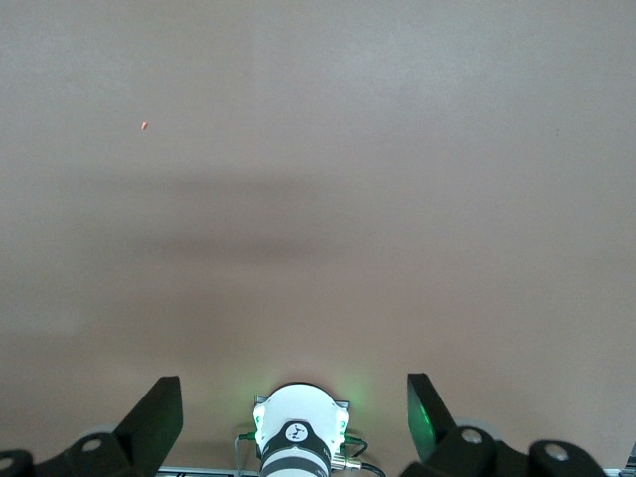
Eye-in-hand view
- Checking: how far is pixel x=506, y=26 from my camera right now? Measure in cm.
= 55.0
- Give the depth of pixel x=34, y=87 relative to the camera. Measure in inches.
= 23.7
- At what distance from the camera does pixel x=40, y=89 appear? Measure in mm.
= 604
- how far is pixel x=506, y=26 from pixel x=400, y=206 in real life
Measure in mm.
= 300
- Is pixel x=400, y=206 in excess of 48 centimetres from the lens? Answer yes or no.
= Yes.
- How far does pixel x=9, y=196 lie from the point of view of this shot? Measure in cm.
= 66.3
